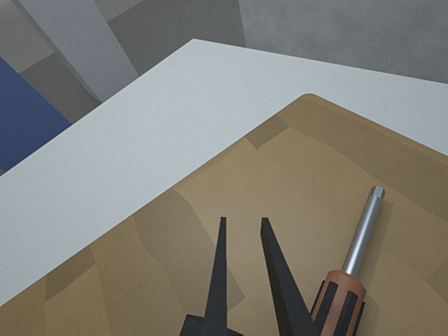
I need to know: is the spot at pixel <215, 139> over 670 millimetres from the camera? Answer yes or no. No.
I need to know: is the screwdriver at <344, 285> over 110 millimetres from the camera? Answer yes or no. Yes.
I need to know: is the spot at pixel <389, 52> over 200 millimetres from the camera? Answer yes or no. Yes.
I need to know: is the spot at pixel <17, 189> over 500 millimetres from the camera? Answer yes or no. No.
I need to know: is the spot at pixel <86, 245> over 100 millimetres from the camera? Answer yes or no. Yes.
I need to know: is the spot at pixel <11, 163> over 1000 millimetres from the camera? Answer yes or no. Yes.
